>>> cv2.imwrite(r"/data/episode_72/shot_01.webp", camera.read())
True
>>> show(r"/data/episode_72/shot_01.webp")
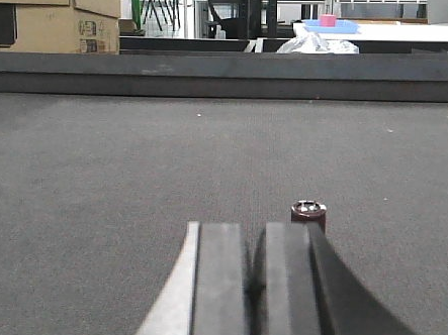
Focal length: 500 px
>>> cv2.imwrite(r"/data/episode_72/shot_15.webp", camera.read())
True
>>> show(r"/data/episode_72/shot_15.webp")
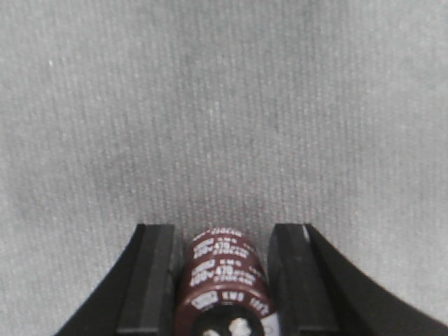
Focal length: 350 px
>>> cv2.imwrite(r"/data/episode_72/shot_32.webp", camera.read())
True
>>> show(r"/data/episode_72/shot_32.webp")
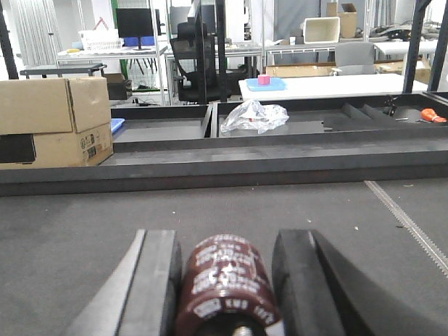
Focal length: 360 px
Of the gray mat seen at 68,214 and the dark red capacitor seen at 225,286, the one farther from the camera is the gray mat.
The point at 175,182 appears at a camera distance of ninety-two centimetres.
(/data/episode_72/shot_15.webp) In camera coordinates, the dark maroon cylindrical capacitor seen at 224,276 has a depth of nine centimetres.
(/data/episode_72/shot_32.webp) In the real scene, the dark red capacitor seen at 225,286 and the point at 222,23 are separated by two hundred ten centimetres, point to point.
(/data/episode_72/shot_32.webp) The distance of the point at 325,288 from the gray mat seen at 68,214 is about eighty-six centimetres.
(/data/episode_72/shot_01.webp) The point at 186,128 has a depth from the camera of seventy-five centimetres.
